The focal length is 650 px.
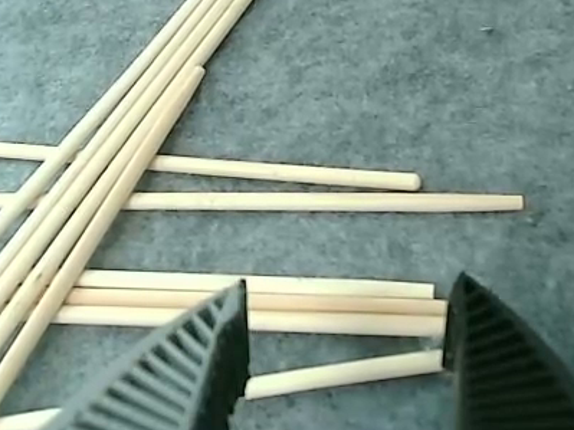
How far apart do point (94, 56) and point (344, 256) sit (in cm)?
13.2

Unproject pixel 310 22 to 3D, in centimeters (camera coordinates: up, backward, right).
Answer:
(7.2, -23.9, 0.9)

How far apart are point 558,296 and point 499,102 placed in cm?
6.7

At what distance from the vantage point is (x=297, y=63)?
0.231 meters

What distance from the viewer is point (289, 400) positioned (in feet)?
0.575

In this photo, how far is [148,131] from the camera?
0.219 metres

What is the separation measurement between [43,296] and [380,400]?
0.103m

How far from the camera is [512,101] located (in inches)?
8.11

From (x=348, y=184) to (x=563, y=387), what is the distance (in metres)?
0.114

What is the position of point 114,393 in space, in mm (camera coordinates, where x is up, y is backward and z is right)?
(-26, -97, -25)

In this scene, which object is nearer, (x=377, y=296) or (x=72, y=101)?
(x=377, y=296)

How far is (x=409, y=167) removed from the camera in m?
0.202

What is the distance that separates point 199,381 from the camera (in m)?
0.100

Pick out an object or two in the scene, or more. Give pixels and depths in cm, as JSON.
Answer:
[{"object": "wooden chopsticks", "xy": [288, 203], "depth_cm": 20.2}]

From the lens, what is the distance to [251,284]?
0.623 ft

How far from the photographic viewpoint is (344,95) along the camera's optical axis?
22.0 cm
